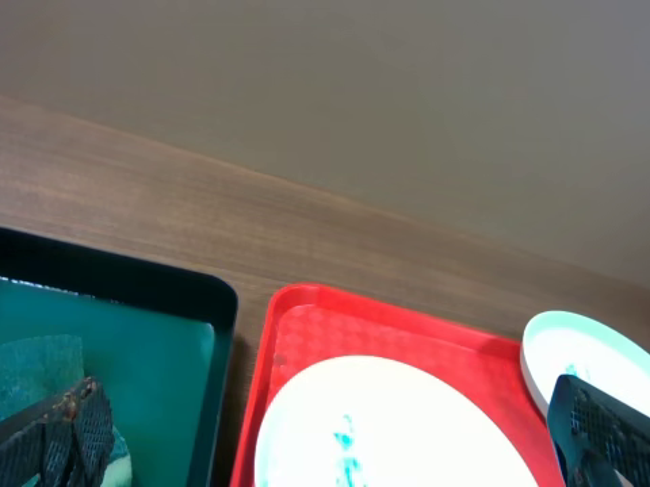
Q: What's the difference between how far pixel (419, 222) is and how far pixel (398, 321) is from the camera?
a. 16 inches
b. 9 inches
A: b. 9 inches
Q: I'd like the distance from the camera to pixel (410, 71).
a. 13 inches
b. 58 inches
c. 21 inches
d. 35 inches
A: c. 21 inches
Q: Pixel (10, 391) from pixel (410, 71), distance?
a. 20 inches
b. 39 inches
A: a. 20 inches
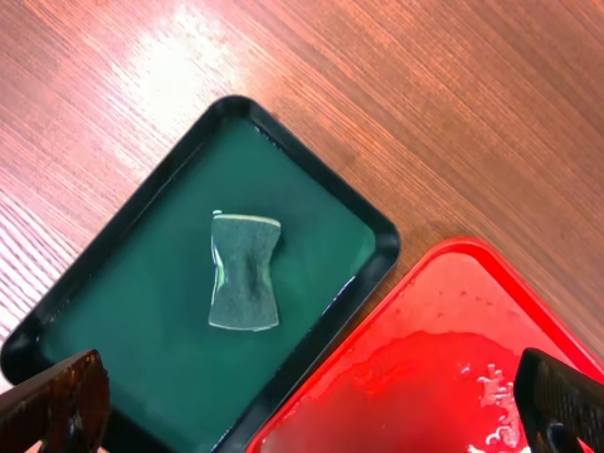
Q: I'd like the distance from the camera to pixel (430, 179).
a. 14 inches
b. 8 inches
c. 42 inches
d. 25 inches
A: a. 14 inches
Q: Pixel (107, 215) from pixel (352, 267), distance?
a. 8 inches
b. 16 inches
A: a. 8 inches
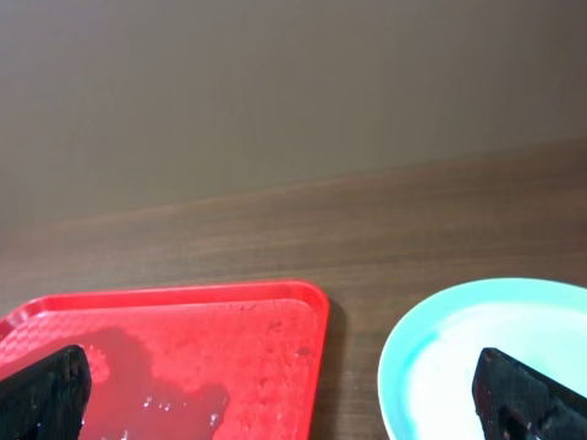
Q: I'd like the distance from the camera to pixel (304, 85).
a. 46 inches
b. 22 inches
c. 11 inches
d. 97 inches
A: b. 22 inches
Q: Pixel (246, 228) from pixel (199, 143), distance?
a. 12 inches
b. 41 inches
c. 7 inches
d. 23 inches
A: c. 7 inches
